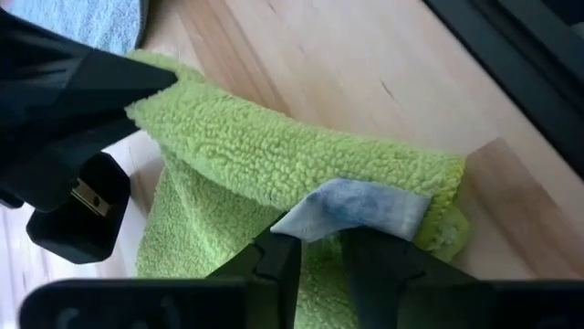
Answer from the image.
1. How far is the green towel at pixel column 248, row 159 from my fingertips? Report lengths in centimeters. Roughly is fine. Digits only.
3
